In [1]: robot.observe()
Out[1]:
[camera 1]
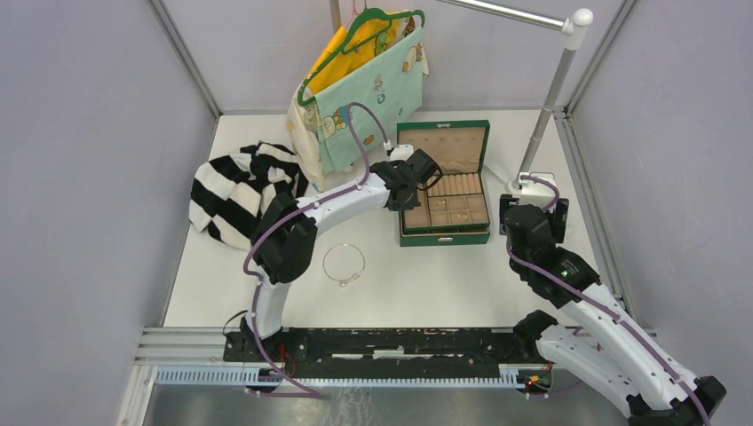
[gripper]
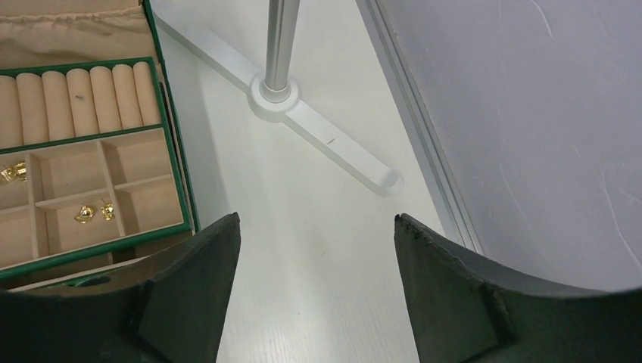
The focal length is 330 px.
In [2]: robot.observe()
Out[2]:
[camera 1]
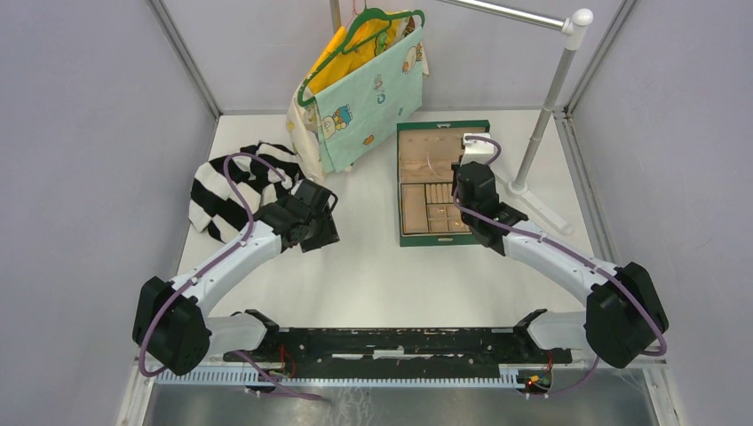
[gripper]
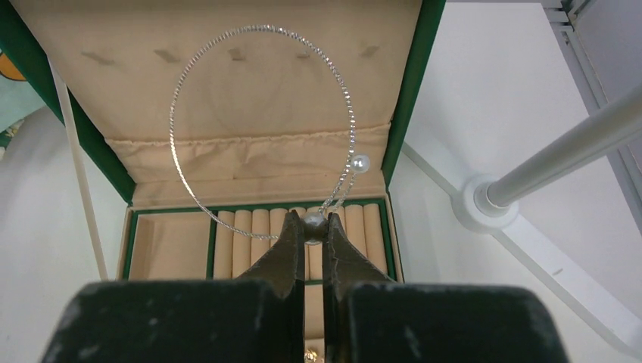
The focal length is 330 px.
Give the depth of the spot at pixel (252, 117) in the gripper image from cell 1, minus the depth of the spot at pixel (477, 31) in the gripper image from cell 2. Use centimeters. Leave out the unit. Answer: -6.4
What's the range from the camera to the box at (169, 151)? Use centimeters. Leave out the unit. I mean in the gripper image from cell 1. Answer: 28.5
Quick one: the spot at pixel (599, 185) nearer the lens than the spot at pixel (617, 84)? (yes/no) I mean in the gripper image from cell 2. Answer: yes
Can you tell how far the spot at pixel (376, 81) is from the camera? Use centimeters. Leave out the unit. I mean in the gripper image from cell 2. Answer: 22.3
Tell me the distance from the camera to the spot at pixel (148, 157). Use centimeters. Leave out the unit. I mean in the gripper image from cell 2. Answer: 25.6
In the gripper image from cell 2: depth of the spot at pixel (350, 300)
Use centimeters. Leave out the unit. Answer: 3.3
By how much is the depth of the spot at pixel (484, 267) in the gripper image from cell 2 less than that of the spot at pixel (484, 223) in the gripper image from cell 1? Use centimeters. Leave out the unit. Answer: 13.5
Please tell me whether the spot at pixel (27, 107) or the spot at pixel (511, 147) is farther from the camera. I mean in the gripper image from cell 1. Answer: spot at pixel (511, 147)
